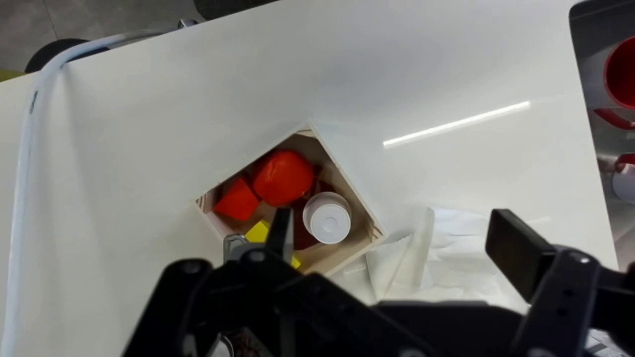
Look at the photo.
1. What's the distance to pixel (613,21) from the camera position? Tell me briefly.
About 47.7 cm.
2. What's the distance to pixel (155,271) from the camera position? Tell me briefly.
About 39.8 cm.
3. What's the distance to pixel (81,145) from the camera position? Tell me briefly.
About 38.4 cm.
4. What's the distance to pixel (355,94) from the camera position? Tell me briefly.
About 38.2 cm.
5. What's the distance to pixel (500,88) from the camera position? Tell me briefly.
About 38.3 cm.
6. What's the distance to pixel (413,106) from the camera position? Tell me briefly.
About 38.4 cm.
